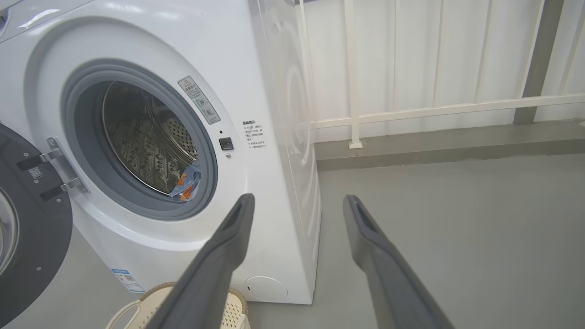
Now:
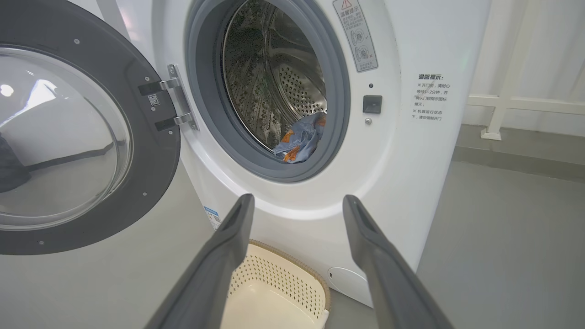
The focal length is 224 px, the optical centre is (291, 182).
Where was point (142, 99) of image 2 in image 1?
[23, 174]
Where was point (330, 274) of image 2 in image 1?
[247, 287]
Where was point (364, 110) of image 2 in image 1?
[223, 149]
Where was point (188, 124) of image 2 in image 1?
[76, 189]
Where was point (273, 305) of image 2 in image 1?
out of view
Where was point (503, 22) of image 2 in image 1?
[338, 65]
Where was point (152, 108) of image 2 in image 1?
[35, 181]
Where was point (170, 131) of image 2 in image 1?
[58, 199]
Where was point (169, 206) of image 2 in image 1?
[71, 285]
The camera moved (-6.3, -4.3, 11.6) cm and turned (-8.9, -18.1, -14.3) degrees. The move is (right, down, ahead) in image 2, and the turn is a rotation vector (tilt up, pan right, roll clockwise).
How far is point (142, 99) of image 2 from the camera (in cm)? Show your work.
Match in image 1: (23, 174)
Lens distortion: too large to triangulate
Depth ≈ 43.1 cm
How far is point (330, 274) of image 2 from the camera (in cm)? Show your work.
Match in image 1: (247, 287)
Lens distortion: small
With the camera's turn undone = (247, 287) rotated by (8.9, 18.1, 14.3) degrees = (300, 241)
Shift in y = 241 - 274 = -33 px
Pixels from centre = 241 - 182 = 59 px
Depth = (focal length · move down - pixels from centre · move ahead) / shift = (224 · (-4.3) - 59 · 11.6) / (-33) = (-963.2 - 684.4) / (-33) = -1647.6 / (-33) = 49.9 cm
